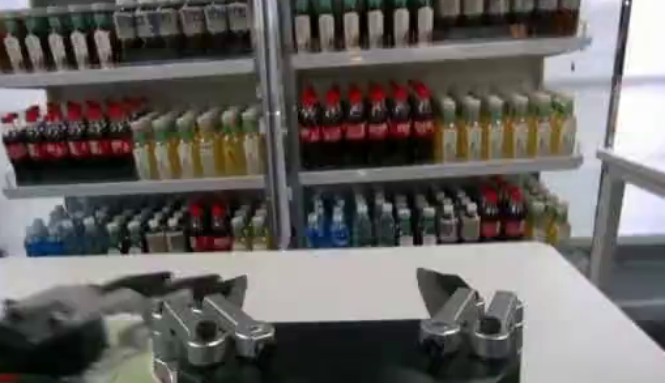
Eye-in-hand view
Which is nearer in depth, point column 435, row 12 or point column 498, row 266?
Point column 498, row 266.
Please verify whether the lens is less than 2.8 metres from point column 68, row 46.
Yes.
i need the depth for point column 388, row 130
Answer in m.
1.36 metres.
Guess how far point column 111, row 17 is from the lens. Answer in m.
1.32 metres.
